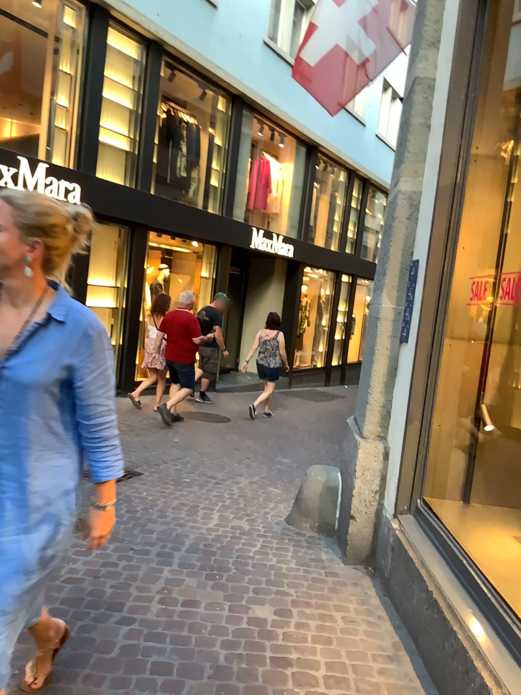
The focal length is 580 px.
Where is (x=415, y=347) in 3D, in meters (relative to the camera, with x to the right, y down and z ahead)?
(0.81, 0.04, 2.99)

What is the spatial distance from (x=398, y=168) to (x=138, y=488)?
287 cm

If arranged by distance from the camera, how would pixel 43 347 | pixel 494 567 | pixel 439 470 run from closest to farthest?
pixel 43 347
pixel 494 567
pixel 439 470

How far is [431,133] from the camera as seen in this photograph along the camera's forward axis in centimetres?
294

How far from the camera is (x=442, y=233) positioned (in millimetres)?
2904

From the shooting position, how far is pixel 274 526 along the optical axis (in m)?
3.75

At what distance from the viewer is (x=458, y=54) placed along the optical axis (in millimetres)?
2869

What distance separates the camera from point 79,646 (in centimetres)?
223

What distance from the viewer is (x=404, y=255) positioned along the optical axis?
10.4ft

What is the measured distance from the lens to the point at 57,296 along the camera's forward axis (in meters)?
1.56

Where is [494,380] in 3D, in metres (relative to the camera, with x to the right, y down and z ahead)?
(1.18, 0.20, 2.92)

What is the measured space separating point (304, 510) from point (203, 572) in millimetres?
1042

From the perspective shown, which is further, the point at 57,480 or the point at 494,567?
the point at 494,567

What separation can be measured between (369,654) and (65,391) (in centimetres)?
172

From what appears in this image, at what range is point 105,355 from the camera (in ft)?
5.14

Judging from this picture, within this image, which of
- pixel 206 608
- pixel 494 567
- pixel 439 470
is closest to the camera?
pixel 494 567

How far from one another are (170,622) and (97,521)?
1040 millimetres

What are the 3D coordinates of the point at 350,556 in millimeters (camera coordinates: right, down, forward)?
(513, 1227, 3271)

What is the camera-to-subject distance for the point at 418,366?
297cm

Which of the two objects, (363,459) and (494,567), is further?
(363,459)

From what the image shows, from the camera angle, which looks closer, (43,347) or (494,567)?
(43,347)

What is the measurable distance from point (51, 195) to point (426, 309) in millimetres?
2013

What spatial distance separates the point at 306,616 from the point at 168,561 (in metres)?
0.82
